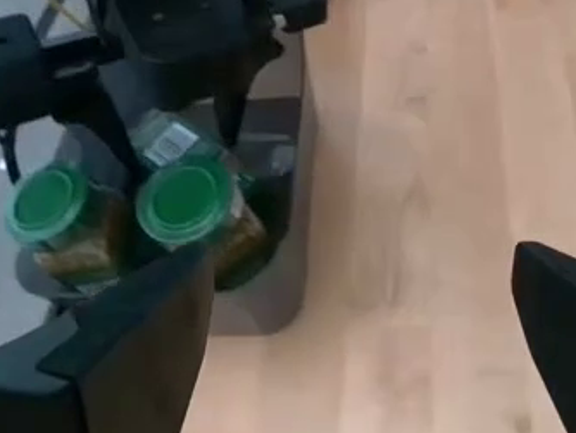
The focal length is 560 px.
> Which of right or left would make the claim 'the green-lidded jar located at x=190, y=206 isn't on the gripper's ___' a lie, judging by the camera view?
left
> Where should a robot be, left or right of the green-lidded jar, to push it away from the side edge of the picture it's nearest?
left
